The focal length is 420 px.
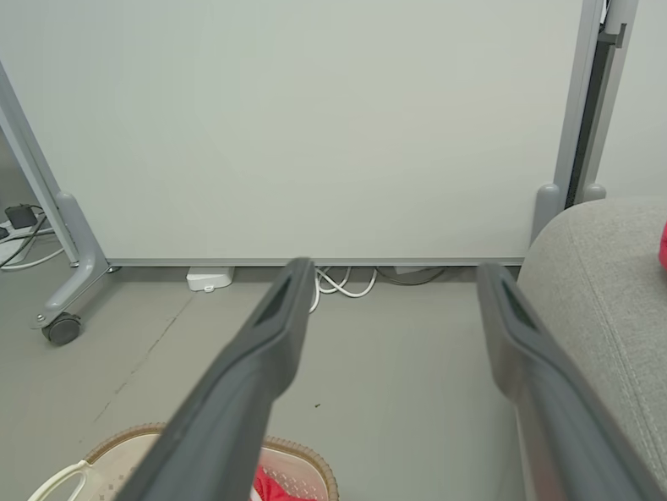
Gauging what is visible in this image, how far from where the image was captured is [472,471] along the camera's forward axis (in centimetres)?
53.7

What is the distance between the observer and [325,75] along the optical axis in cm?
67.0

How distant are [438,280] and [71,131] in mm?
765

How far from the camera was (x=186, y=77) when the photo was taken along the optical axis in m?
0.720

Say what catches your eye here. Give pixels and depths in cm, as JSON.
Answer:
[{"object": "basket", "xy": [106, 465], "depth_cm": 49.0}]

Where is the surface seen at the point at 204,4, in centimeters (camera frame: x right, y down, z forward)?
(-19.4, -37.2, 65.1)

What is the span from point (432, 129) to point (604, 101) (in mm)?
277

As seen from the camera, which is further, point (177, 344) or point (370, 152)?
point (177, 344)

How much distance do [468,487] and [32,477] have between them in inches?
24.62

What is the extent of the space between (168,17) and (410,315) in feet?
2.131

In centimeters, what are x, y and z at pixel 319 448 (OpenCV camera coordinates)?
(-2.0, 28.7, 60.6)

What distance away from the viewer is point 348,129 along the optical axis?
71.2 centimetres

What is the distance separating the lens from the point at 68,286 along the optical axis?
921mm

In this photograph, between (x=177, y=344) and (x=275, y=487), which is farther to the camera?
(x=177, y=344)

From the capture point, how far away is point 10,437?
716 millimetres

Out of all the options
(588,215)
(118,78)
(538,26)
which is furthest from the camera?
(118,78)

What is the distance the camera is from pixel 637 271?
0.312 metres

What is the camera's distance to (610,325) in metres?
0.287
